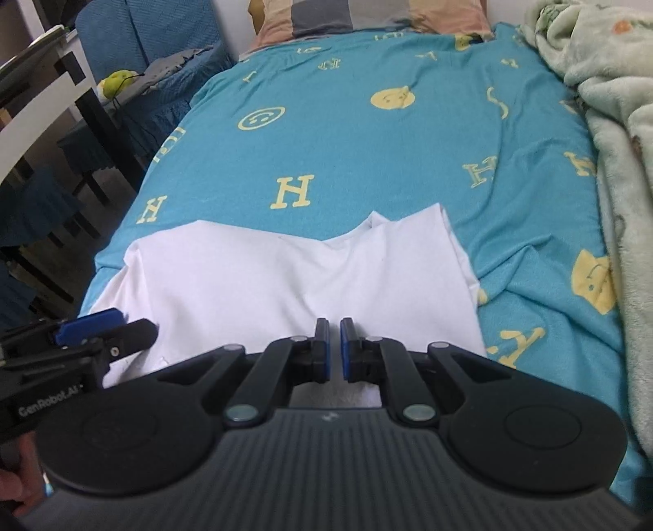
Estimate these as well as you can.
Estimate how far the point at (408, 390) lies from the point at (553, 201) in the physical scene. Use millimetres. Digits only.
294
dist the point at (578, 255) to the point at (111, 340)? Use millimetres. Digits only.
374
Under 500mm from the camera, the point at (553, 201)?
Yes.
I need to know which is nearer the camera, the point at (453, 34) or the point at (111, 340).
point at (111, 340)
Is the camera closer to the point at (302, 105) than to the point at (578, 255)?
No.
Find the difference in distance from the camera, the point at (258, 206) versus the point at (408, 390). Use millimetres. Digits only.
240
